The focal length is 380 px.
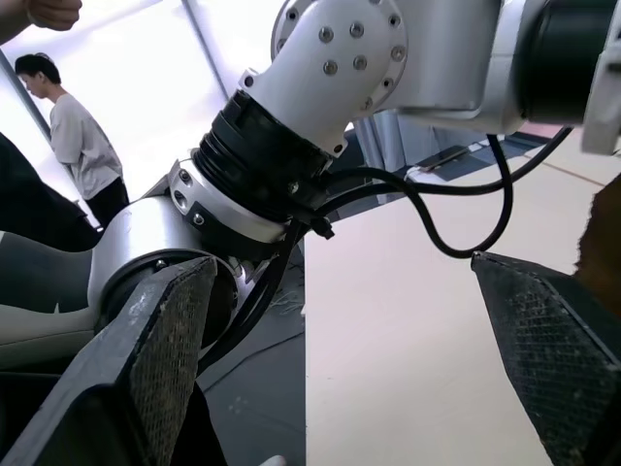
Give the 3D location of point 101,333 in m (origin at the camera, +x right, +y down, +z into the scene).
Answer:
(-0.036, 0.018, 0.067)

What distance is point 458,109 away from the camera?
0.522 feet

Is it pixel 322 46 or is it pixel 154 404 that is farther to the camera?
pixel 322 46

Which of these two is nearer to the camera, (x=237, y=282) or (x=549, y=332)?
(x=549, y=332)

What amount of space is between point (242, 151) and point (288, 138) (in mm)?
22

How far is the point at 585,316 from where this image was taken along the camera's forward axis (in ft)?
0.212

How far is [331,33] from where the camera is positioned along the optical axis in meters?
0.148

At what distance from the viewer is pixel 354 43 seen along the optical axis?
148mm

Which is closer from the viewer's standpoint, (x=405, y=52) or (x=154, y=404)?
(x=154, y=404)

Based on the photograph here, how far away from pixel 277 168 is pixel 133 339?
0.120m

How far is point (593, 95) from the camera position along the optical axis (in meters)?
0.128

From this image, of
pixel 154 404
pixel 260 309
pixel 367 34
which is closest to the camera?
pixel 154 404

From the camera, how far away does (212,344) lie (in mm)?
211

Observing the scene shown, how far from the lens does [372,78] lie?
0.513ft

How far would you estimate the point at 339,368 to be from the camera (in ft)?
1.192

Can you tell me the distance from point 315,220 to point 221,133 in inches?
2.42

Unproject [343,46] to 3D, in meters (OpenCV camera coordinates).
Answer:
(0.015, -0.072, 0.149)

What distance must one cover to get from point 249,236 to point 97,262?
0.075 meters

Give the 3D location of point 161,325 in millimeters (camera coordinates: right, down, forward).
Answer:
(-26, 17, 69)

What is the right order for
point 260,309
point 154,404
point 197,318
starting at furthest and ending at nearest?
1. point 260,309
2. point 197,318
3. point 154,404

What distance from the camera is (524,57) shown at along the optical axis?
0.468ft

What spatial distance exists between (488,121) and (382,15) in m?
0.060
